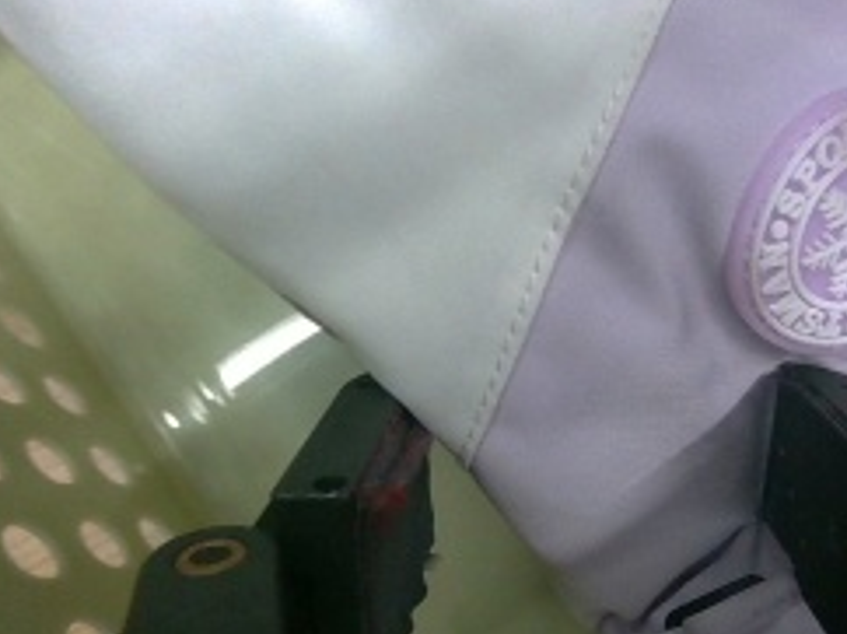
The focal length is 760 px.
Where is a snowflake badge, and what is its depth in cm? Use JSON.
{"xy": [845, 215], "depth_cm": 7.7}
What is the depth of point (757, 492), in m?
0.09
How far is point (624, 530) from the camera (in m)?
0.09
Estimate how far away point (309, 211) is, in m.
0.07
